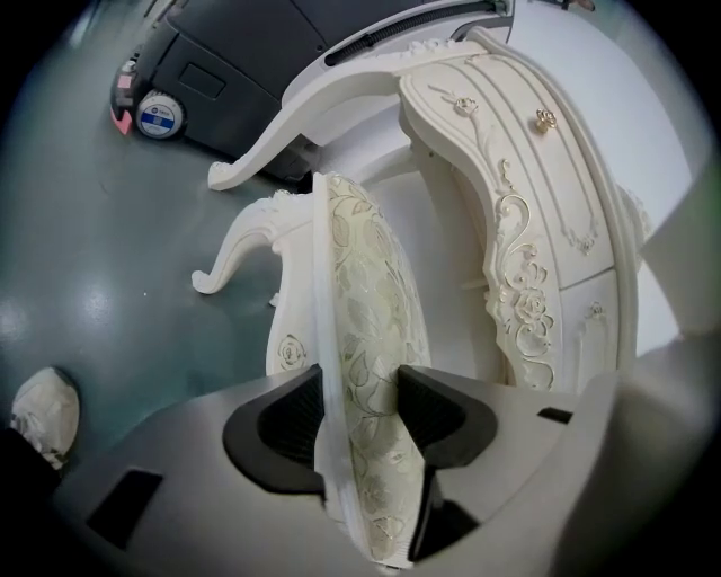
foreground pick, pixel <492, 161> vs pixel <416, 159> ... pixel <492, 161>
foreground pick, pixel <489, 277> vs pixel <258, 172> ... pixel <489, 277>
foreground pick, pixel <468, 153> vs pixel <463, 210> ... pixel <468, 153>
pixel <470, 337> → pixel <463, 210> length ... 36 centimeters
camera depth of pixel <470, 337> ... 41 centimeters
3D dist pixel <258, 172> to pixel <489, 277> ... 79 centimeters
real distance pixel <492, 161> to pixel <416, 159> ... 40 centimeters
